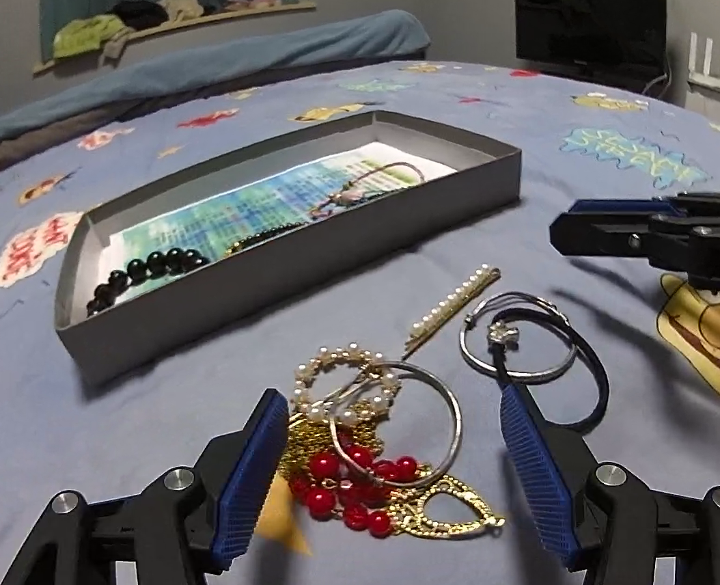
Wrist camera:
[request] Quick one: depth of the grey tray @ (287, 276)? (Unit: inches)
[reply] Close to 8.2 in.
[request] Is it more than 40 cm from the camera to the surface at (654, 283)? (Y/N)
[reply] N.
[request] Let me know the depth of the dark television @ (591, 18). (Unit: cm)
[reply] Looks like 115.7 cm.
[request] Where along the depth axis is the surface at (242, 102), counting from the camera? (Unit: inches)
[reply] The camera is 33.1 in from the surface at (242, 102).
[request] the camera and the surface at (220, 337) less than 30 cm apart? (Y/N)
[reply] Y.
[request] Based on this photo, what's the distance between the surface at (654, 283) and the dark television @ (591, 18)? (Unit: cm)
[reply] 157.9 cm
